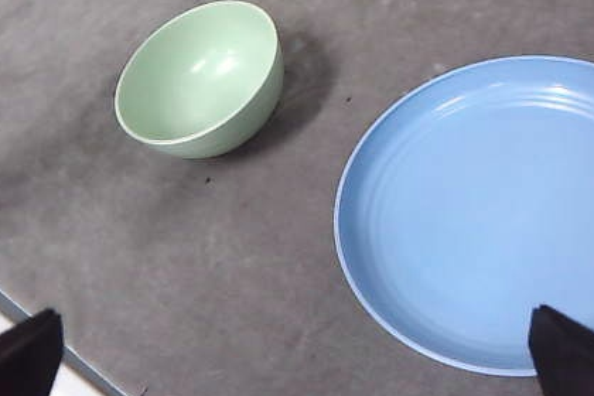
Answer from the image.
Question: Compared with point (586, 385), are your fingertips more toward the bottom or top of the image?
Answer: top

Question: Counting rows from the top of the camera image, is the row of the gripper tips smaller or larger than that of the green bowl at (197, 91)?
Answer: larger

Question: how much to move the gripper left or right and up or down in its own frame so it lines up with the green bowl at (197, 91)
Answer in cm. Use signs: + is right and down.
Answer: -8.3, 5.6

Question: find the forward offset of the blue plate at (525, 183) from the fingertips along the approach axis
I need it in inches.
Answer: 9.7

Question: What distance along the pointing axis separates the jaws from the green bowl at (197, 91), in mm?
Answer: 421

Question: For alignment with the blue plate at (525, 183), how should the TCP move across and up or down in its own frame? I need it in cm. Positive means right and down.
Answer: 13.6, 7.0

